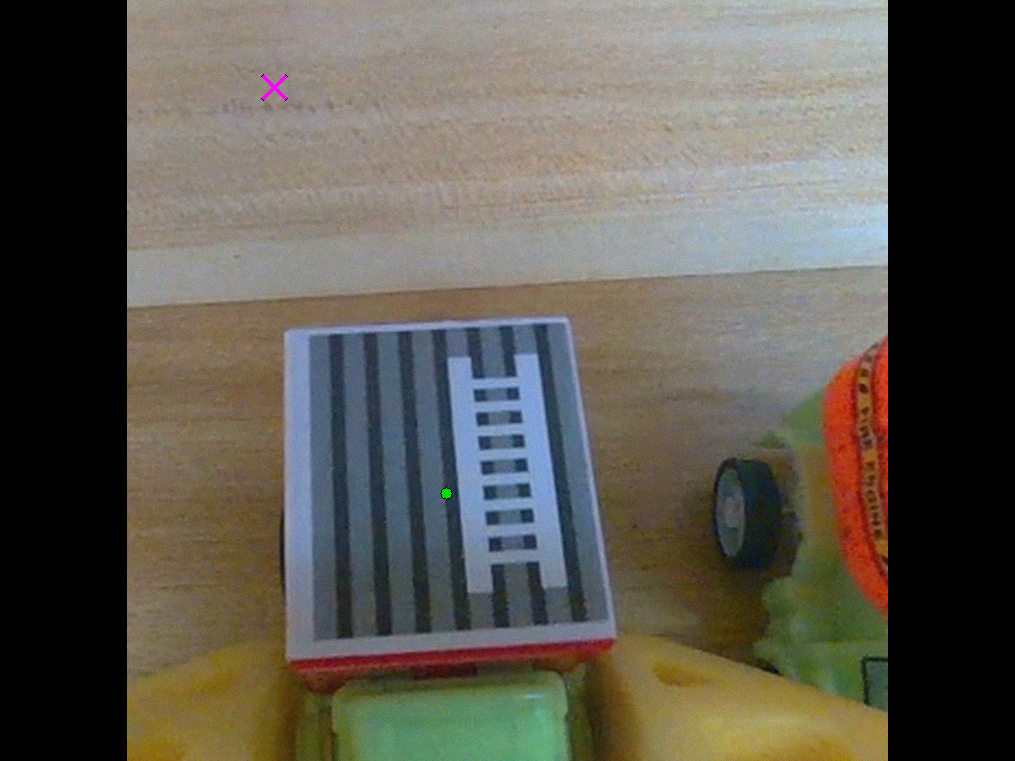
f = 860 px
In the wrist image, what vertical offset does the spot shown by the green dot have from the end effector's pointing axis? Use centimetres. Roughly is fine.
3 centimetres up in the tool frame.
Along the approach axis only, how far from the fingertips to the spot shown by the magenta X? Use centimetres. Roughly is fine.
Around 7 centimetres forward.
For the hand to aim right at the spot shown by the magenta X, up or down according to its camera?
Up, in its own frame.
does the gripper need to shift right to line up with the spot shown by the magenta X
No
